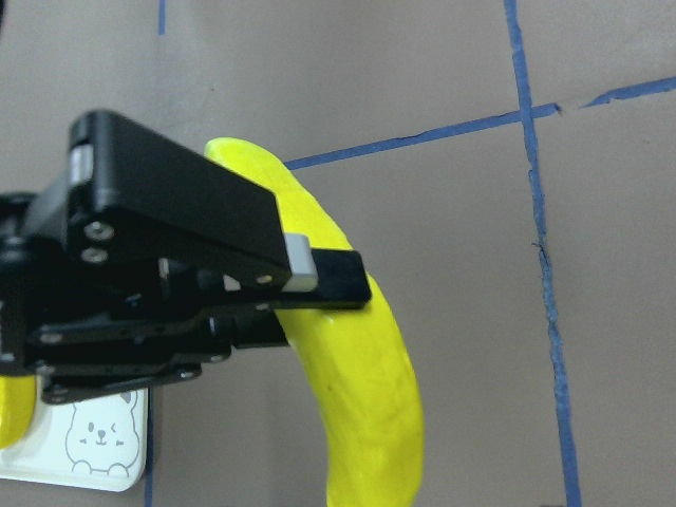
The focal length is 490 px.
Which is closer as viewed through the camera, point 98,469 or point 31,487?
point 98,469

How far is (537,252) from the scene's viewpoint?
38.3 cm

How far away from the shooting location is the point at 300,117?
49.7cm

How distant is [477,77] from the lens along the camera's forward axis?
0.43 m

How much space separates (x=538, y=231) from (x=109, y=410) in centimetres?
47.6

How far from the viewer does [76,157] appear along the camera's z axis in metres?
0.13

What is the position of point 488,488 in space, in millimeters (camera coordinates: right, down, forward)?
(113, 180, 371)

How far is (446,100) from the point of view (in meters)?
0.43

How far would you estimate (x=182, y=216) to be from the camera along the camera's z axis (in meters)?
0.14

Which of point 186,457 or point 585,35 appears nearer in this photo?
point 585,35

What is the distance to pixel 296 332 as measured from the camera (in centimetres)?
21.3

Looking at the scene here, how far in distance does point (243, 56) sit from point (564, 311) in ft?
1.37

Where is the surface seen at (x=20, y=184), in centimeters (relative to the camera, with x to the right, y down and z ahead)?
(-44.0, -9.3, 67.2)

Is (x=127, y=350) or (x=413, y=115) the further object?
(x=413, y=115)

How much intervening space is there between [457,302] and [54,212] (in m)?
0.32

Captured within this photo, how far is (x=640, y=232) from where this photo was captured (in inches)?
14.02

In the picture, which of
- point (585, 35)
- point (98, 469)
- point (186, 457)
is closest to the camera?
point (585, 35)

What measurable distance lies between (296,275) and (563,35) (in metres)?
0.35

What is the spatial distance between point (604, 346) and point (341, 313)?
244 millimetres

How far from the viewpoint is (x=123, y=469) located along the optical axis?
0.52m

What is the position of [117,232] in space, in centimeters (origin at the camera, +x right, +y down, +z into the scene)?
(-6.0, -0.5, 13.2)

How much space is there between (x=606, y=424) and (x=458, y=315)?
0.419 ft

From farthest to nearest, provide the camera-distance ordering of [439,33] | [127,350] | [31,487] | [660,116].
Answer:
[31,487] > [439,33] > [660,116] > [127,350]
